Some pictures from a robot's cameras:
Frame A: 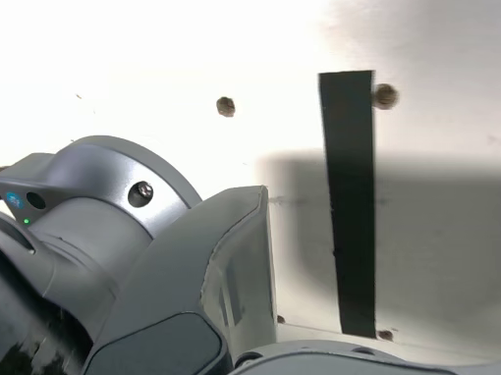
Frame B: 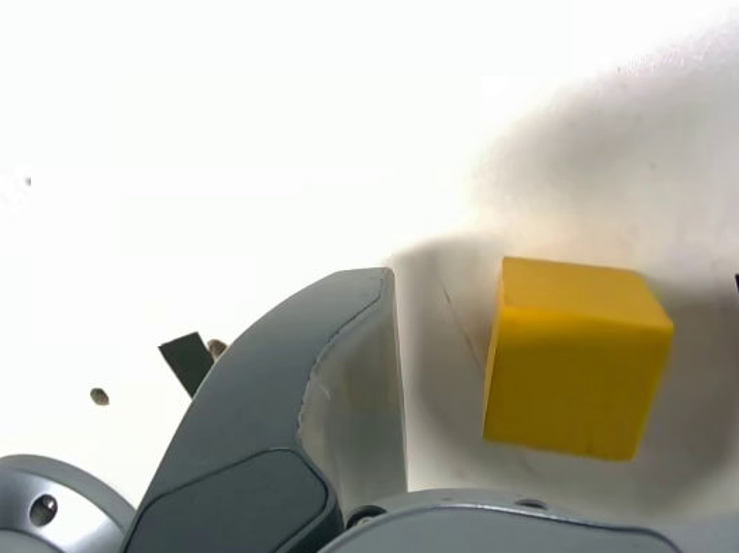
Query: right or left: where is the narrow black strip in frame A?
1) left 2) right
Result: 2
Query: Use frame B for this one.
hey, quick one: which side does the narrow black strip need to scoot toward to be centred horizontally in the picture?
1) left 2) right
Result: 2
